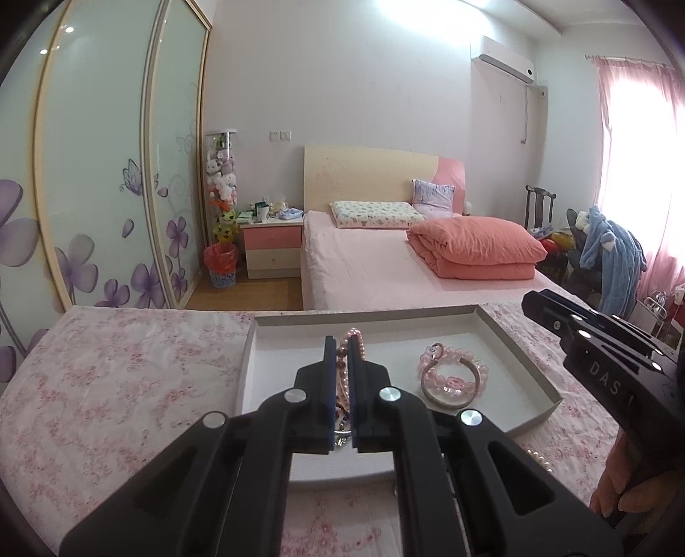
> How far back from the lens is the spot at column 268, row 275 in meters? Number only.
2.01
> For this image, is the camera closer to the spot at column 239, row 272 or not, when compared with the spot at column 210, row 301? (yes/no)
no
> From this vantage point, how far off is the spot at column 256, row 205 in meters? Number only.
1.95
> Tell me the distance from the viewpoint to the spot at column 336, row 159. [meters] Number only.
1.98
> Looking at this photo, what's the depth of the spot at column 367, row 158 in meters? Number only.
2.02
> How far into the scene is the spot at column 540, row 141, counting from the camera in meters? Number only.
2.12
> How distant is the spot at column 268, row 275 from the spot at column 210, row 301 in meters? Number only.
0.51
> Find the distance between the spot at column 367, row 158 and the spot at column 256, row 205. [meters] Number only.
0.99
